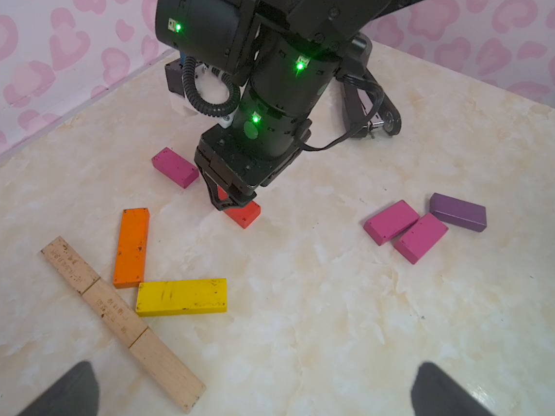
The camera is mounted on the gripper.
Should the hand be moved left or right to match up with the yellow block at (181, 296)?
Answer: left
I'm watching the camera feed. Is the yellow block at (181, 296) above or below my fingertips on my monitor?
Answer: above
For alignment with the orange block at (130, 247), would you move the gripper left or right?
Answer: left
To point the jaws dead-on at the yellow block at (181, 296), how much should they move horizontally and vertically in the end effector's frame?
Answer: left by 7.4 cm, then down by 14.9 cm
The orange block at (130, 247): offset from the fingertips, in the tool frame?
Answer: left by 13.7 cm, then down by 12.6 cm, then forward by 23.6 cm
